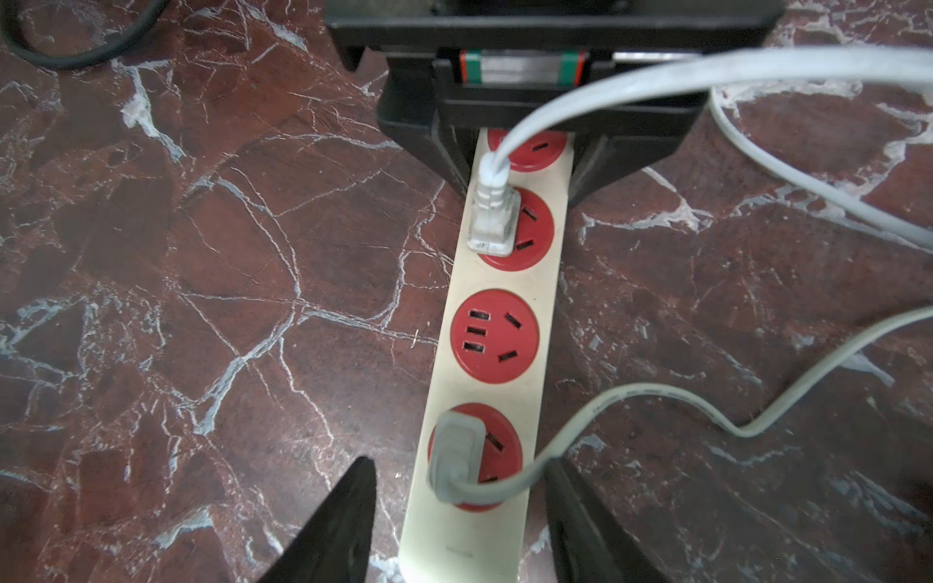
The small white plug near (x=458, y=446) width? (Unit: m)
0.018 meters
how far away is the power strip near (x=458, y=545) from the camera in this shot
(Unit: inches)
4.8 inches
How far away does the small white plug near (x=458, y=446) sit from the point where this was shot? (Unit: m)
0.117 meters
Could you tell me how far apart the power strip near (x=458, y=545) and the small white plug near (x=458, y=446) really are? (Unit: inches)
1.5 inches
